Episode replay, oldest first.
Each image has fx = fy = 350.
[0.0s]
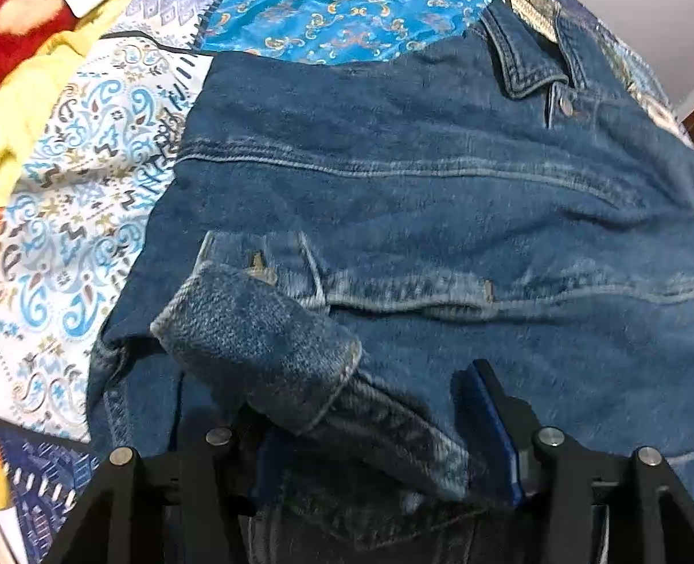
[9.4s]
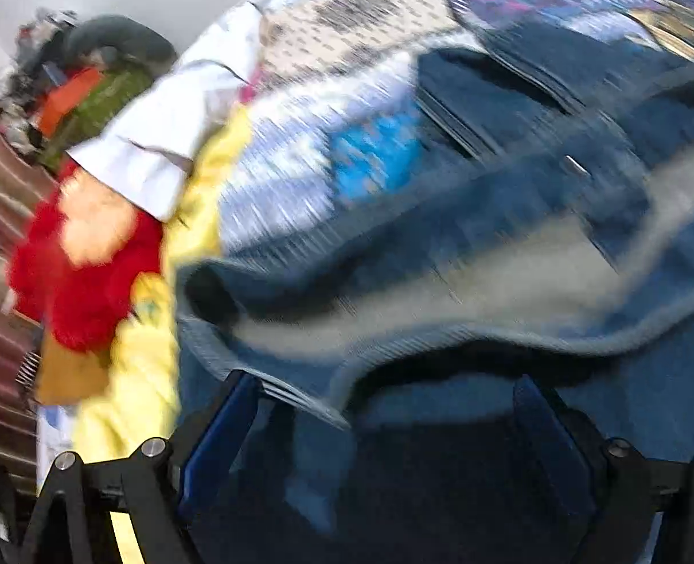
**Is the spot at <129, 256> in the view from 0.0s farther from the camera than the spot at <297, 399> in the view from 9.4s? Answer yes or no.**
Yes.

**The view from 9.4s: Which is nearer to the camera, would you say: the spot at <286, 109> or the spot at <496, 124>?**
The spot at <496, 124>.

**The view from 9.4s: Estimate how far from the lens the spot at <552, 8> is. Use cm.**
Approx. 20.7 centimeters.

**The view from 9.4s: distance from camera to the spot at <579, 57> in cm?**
Approx. 14.1 centimeters.

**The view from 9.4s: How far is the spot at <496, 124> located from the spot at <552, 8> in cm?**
Approx. 19.9 centimeters.

